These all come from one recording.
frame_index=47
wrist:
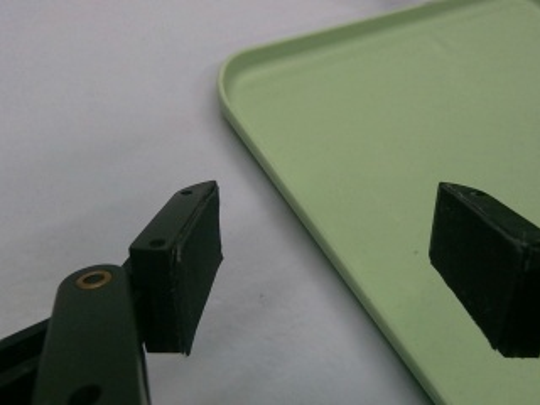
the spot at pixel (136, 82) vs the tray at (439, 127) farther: the tray at (439, 127)
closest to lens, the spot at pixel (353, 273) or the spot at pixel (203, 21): the spot at pixel (353, 273)
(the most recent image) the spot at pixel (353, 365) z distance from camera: 15.1 centimeters
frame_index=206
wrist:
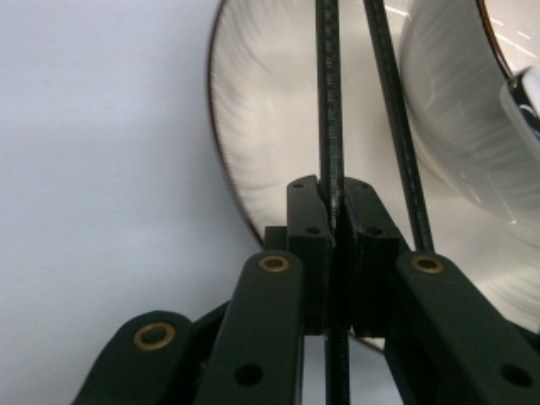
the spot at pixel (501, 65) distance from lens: 8.5 centimeters
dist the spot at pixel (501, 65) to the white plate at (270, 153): 7.7 centimeters
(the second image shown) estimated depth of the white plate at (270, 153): 13.6 centimeters
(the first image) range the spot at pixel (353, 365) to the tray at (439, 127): 15.8 centimeters
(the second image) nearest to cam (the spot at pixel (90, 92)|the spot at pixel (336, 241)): the spot at pixel (336, 241)
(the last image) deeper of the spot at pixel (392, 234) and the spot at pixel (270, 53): the spot at pixel (270, 53)
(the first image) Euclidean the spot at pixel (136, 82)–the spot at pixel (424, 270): 17.5 centimeters
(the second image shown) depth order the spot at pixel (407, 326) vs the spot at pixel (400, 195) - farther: the spot at pixel (400, 195)
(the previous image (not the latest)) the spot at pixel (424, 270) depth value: 17.3 centimeters
